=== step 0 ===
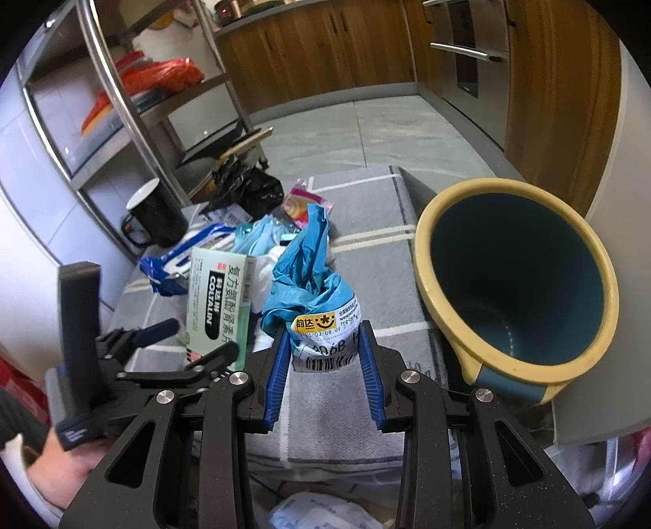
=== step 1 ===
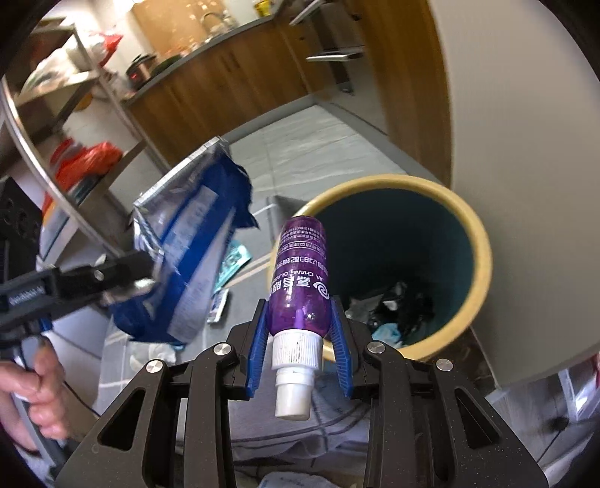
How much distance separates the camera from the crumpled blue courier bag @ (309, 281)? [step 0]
Approx. 13.1 cm.
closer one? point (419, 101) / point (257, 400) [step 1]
Point (257, 400).
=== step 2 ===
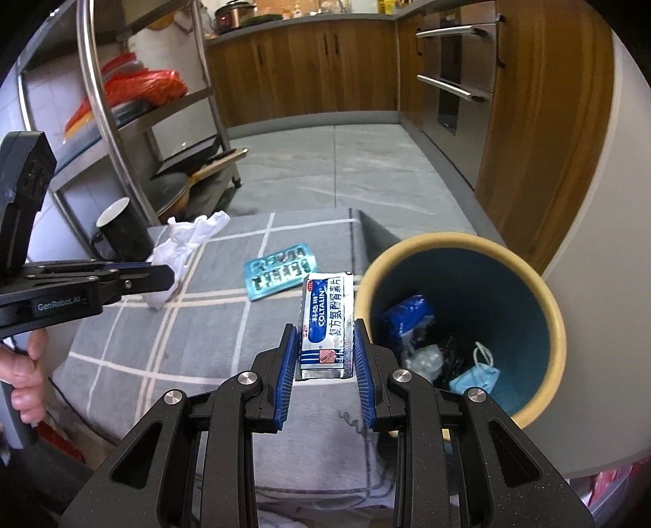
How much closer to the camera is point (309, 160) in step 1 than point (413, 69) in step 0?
18.8 cm.
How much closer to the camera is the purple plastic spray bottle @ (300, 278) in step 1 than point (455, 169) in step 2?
64.7 cm.
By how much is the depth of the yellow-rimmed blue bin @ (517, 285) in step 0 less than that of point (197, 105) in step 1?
97.0 cm.
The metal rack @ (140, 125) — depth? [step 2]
Approx. 37.1 cm.
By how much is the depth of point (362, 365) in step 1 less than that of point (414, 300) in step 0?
15.7 cm.
